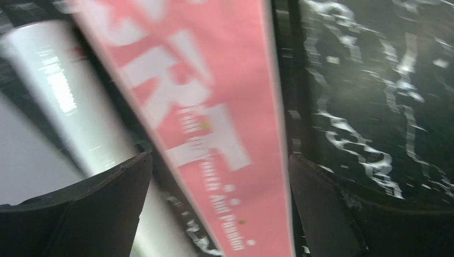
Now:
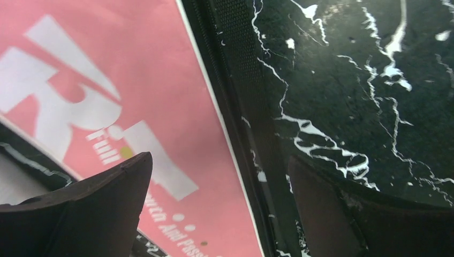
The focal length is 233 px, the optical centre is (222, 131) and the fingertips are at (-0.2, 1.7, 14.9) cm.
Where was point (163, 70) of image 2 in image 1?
[245, 69]
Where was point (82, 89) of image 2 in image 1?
[188, 76]
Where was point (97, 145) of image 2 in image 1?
[184, 118]
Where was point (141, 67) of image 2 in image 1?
[231, 65]
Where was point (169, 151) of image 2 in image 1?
[236, 129]
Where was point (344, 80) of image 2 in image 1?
[369, 88]
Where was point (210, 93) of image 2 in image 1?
[272, 88]
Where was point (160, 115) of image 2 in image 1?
[236, 100]
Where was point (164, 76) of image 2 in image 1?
[244, 73]
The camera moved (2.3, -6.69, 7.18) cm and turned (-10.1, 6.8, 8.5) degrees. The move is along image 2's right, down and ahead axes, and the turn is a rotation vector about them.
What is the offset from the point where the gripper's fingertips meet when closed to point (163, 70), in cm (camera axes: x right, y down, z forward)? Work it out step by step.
Same point in image 1: (245, 69)
Lens distortion: small
With the camera's turn undone = (245, 69) rotated by (10.1, -6.8, -8.5) degrees = (205, 22)
Parallax in y = 22 − 70 = -48 px
Pixels from centre = 22 − 131 = -109 px
Depth = (focal length × move down − pixels from centre × move ahead) / parallax = (233 × (-6.69) − (-109) × 7.18) / (-48) = (-1558.77 − (-782.62)) / (-48) = -776.15 / (-48) = 16.2 cm
Right of the camera = (x − centre x) × depth / focal length = (163 − 222) × 16.2 / 233 = -4.1 cm
Down from the camera = (y − centre y) × depth / focal length = (70 − 131) × 16.2 / 233 = -4.2 cm
Offset = (right, down, depth) − fingertips = (-4.1, -4.2, 16.2) − (-0.2, 1.7, 14.9) = (-3.9, -5.9, 1.3) cm
Between the fingers? no
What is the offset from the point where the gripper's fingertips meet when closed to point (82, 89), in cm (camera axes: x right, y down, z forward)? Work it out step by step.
Same point in image 1: (188, 76)
Lens distortion: small
With the camera's turn undone = (188, 76) rotated by (10.1, -6.8, -8.5) degrees = (144, 37)
Parallax in x = 144 − 82 = 62 px
Pixels from centre = 144 − 222 = -78 px
Depth = (focal length × move right − pixels from centre × move ahead) / parallax = (233 × 2.3 − (-78) × 7.18) / 62 = (535.9 − (-560.04)) / 62 = 1095.94 / 62 = 17.7 cm
Right of the camera = (x − centre x) × depth / focal length = (82 − 222) × 17.7 / 233 = -10.6 cm
Down from the camera = (y − centre y) × depth / focal length = (89 − 131) × 17.7 / 233 = -3.2 cm
Offset = (right, down, depth) − fingertips = (-10.6, -3.2, 17.7) − (-0.2, 1.7, 14.9) = (-10.4, -4.9, 2.8) cm
Between the fingers? no
